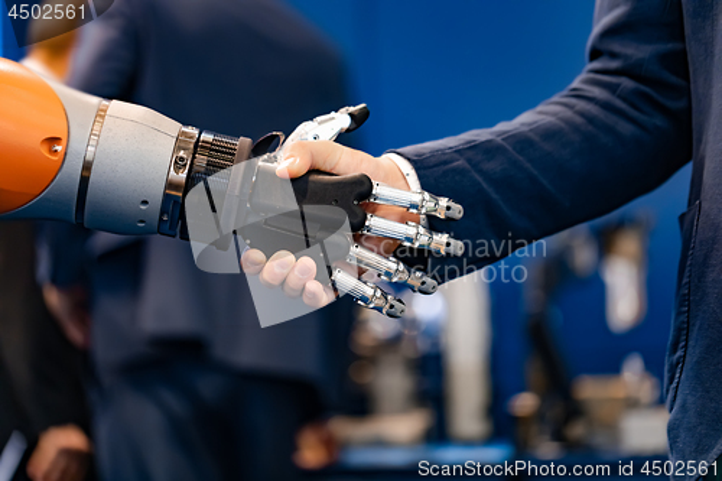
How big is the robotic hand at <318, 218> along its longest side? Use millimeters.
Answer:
about 232 millimeters
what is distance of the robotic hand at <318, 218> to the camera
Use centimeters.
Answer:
about 73 centimeters
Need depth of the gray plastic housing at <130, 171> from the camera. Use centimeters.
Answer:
about 72 centimeters
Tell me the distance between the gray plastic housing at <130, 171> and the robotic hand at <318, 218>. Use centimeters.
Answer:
about 16 centimeters
